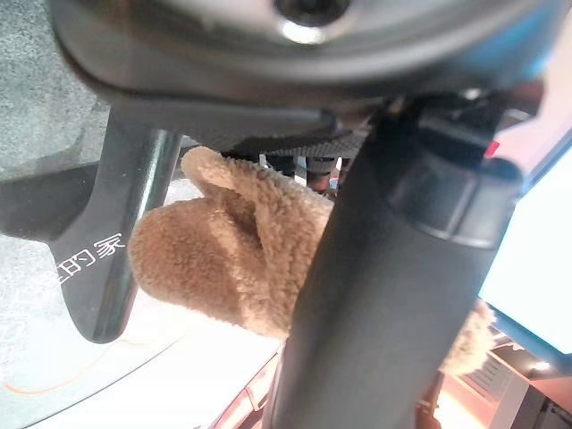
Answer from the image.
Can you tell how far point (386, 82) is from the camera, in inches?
Looks like 1.9 in.
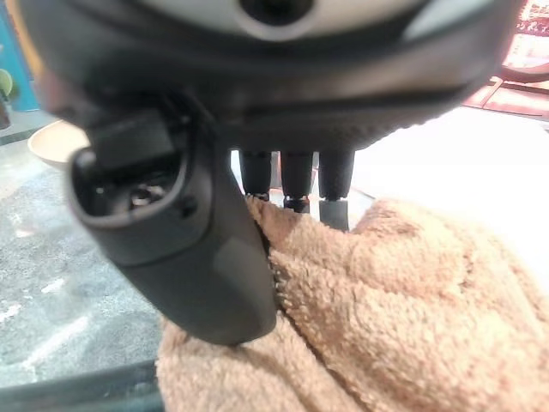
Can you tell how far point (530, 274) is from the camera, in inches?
Looks like 3.1 in.
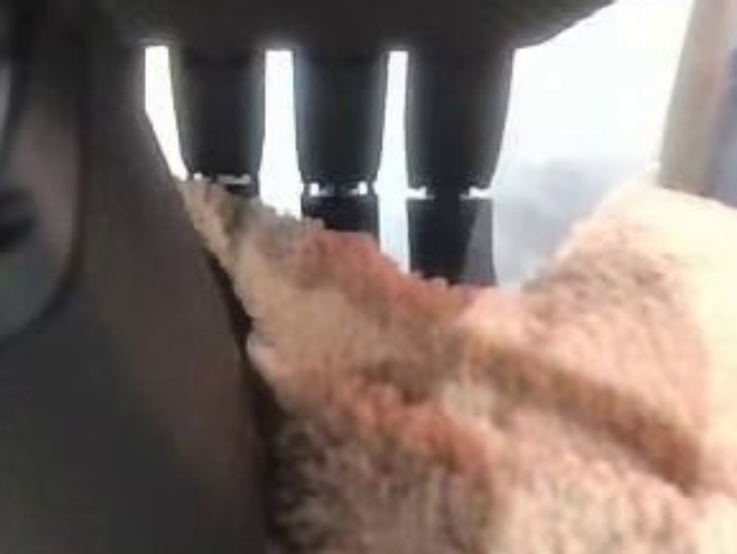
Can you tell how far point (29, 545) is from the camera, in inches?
Looks like 2.5 in.
